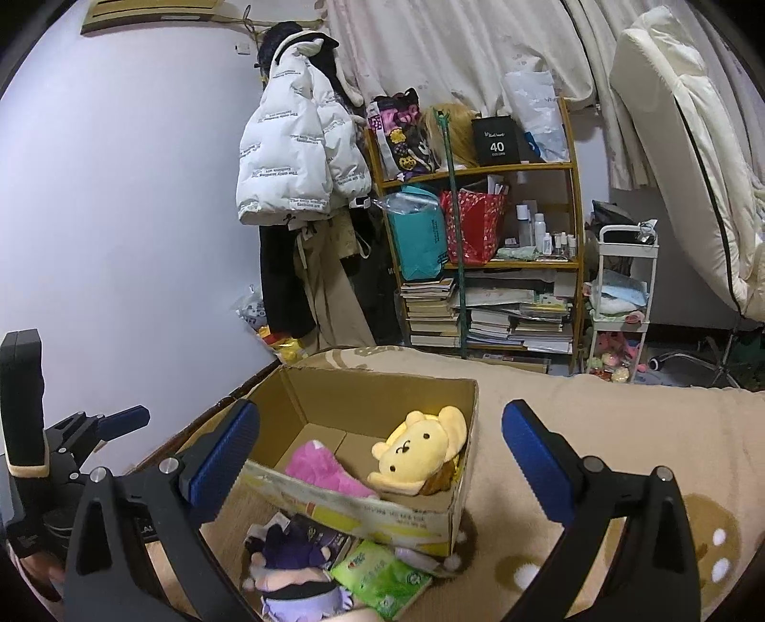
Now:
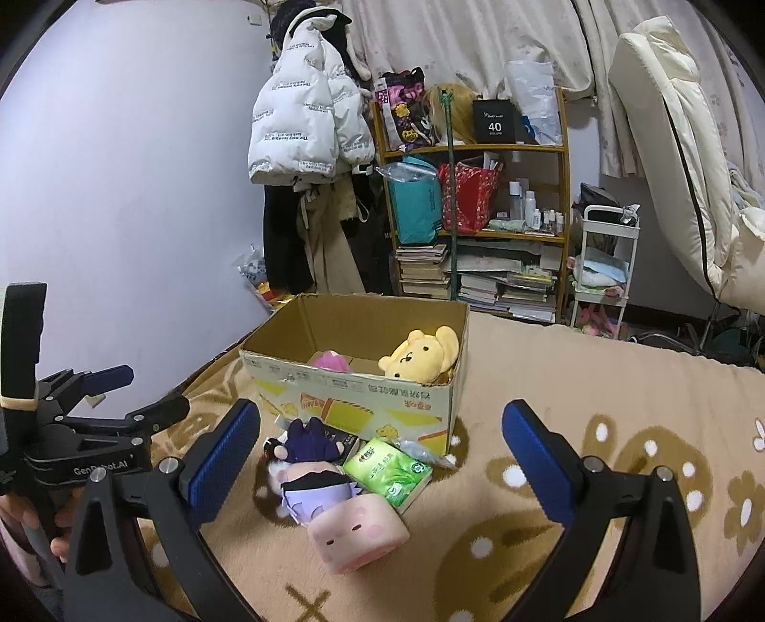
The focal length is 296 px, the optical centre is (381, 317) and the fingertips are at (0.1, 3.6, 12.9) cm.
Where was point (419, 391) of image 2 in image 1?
[410, 514]
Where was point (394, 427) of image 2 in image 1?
[387, 534]
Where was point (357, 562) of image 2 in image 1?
out of view
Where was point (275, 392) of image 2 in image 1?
[255, 484]
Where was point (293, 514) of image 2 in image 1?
[276, 619]
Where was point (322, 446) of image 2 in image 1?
[304, 553]
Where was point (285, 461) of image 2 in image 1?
[265, 568]
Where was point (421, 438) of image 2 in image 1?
[419, 544]
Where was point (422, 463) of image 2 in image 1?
[419, 572]
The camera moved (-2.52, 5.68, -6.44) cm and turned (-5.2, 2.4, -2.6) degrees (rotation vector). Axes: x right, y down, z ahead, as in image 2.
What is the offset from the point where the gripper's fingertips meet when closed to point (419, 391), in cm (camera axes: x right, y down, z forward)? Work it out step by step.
Same point in image 1: (410, 514)
Lens distortion: too large to triangulate
Estimated depth ~ 24.5 cm
Right of the camera = (x - centre x) * depth / focal length = (419 - 381) * 24.5 / 296 = 3.1 cm
Down from the camera = (y - centre y) * depth / focal length = (391 - 317) * 24.5 / 296 = 6.1 cm
Offset = (right, down, depth) - fingertips = (3.1, 6.1, 24.5) - (0.1, 3.6, 12.9) = (3.0, 2.5, 11.6) cm
Between the fingers? no
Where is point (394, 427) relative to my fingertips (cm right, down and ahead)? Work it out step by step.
Same point in image 1: (387, 534)
Lens distortion: too large to triangulate
Estimated depth ~ 28.7 cm
Right of the camera ~ 1.4 cm
Down from the camera ~ 11.2 cm
Offset = (right, down, depth) - fingertips = (1.4, 11.2, 28.7) - (0.1, 3.6, 12.9) = (1.3, 7.6, 15.8) cm
Between the fingers? no
